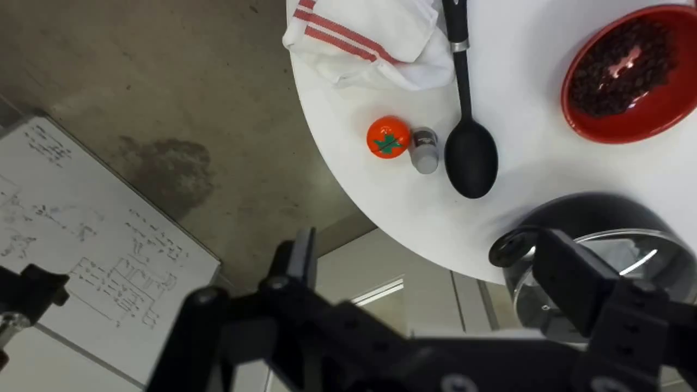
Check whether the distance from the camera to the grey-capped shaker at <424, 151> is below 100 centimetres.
Yep.
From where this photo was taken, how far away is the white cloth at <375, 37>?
~47.9 centimetres.
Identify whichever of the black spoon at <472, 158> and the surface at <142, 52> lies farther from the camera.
The surface at <142, 52>.
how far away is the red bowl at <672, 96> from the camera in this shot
~48.7 centimetres.
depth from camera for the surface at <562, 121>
~55.5 centimetres.
